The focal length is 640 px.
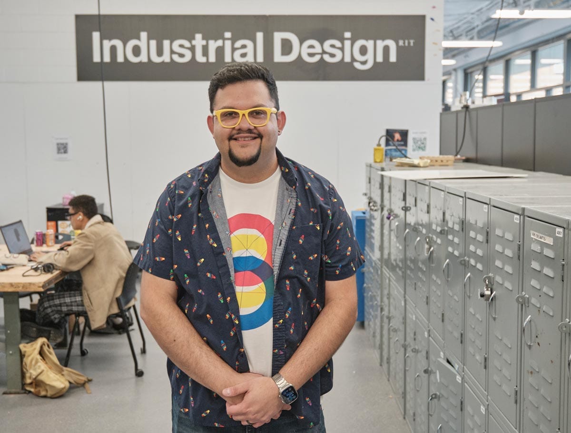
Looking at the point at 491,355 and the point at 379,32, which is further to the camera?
the point at 379,32

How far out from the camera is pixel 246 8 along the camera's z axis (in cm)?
715

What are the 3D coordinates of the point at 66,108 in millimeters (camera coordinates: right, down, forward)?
(-2489, -1227, 7266)

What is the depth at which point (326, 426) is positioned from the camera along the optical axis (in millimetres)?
3621

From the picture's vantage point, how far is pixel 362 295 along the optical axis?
5.52 m

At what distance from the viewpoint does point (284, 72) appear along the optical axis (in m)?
7.27

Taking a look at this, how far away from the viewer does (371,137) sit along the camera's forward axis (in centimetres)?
741

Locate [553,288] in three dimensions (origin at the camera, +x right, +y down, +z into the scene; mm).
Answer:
(692, 185, 1647)

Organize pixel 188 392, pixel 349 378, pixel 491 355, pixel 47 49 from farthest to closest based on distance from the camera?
pixel 47 49 → pixel 349 378 → pixel 491 355 → pixel 188 392

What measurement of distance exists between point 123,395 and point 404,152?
165 inches

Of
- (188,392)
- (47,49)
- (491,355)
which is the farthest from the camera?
(47,49)

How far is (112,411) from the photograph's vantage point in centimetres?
388

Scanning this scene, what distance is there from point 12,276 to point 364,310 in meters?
2.85

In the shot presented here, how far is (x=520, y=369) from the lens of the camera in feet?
6.19

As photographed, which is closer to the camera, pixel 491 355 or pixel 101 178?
pixel 491 355

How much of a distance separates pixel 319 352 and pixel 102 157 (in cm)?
612

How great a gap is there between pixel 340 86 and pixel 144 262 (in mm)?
5918

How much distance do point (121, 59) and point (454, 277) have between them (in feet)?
18.5

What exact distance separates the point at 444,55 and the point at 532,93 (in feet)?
16.4

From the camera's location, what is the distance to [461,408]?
2.50m

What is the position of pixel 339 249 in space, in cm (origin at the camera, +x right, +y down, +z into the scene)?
(15, 9, 179)

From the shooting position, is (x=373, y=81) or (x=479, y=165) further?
(x=373, y=81)

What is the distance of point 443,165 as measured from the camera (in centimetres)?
456
